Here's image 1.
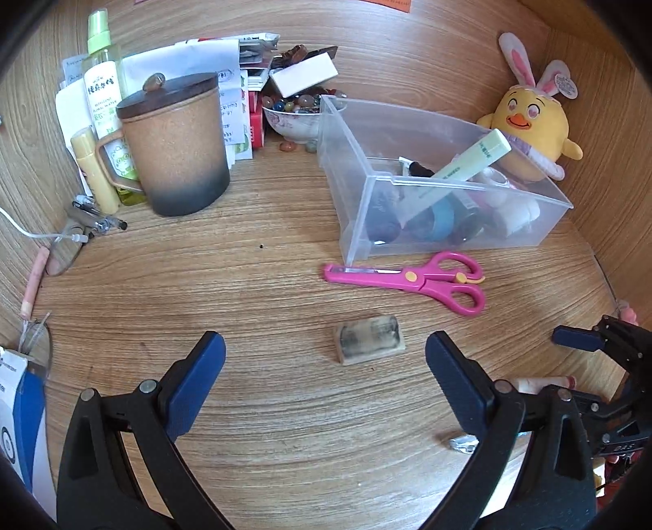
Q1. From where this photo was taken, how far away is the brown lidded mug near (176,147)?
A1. 14.8 cm

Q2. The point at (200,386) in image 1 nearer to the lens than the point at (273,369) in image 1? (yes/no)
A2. yes

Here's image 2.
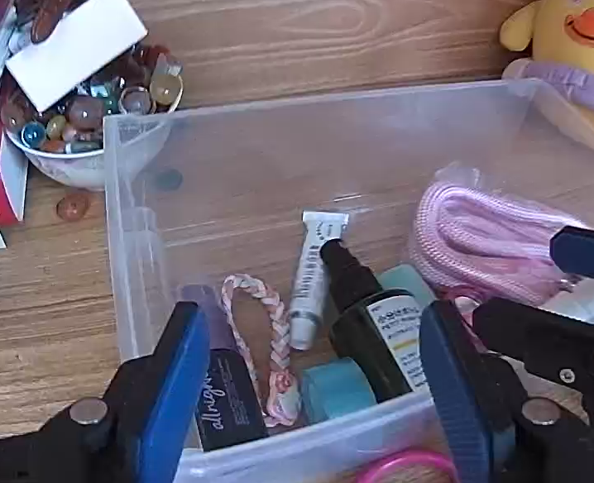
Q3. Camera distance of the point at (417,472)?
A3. 19.9 cm

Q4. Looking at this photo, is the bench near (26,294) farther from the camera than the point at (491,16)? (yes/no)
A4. no

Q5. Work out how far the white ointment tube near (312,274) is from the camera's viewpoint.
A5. 24.5 cm

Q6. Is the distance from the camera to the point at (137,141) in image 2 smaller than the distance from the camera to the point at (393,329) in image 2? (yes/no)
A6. no

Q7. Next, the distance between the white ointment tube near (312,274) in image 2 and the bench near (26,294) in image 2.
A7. 15.1 cm

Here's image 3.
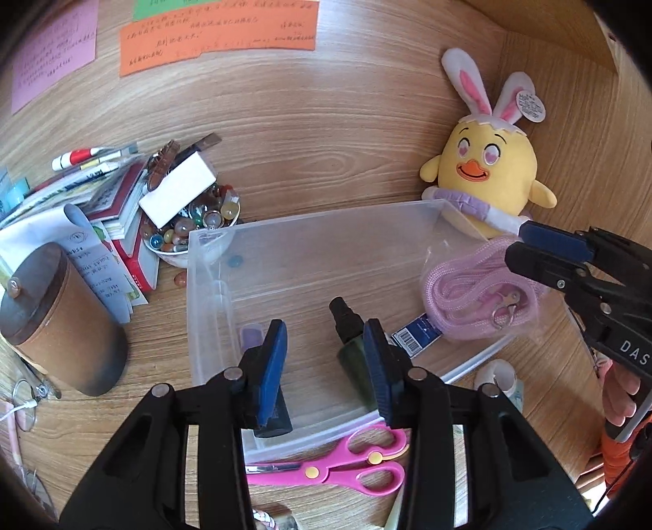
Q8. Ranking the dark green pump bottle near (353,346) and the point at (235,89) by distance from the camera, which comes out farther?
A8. the point at (235,89)

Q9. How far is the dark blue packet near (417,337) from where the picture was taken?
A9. 20.3 cm

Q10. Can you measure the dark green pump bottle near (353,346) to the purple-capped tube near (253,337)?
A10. 7.7 cm

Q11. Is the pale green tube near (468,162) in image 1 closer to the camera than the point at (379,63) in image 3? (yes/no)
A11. yes

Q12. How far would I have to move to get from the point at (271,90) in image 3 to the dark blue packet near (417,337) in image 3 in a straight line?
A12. 28.8 cm

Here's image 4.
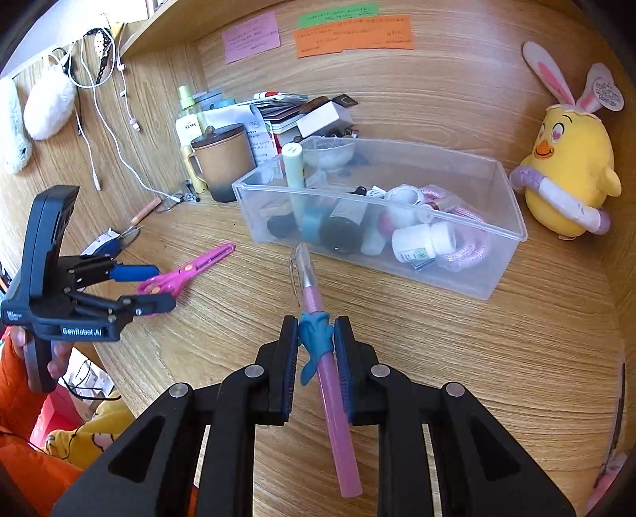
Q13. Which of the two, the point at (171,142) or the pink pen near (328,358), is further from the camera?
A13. the point at (171,142)

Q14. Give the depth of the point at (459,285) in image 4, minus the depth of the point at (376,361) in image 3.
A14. 8.8 cm

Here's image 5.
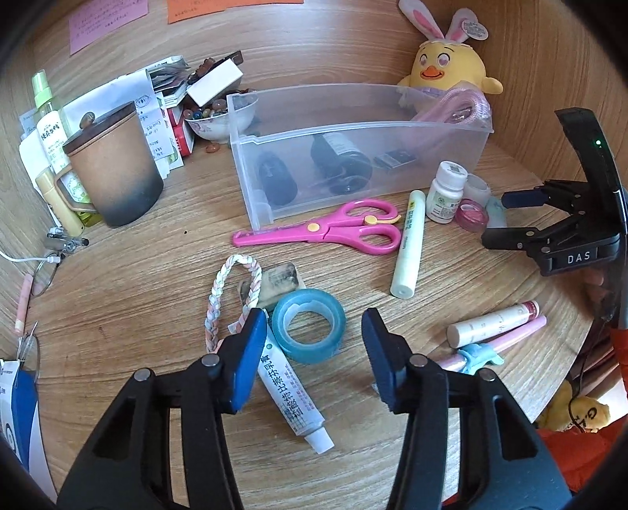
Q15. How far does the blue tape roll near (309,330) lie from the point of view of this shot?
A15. 13.6 cm

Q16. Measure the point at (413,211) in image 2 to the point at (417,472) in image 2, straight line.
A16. 15.9 cm

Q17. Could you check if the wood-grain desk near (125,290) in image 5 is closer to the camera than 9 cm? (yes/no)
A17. no

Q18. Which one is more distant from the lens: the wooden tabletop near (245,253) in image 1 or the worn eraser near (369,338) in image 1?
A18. the wooden tabletop

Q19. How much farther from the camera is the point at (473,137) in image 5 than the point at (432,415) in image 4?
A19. 12.1 cm

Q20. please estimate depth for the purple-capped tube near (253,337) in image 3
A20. 18.3 cm

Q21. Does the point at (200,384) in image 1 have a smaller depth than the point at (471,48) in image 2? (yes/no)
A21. yes

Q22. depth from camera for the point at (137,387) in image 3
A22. 15.2 cm

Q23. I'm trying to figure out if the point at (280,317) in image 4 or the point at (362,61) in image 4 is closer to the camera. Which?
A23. the point at (280,317) in image 4

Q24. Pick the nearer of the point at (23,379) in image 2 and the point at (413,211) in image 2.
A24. the point at (23,379) in image 2

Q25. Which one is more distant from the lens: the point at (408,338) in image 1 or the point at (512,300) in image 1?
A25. the point at (512,300) in image 1

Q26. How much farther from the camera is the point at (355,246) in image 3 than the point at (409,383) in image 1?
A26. 11.7 cm

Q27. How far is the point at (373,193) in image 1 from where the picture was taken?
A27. 13.1 cm

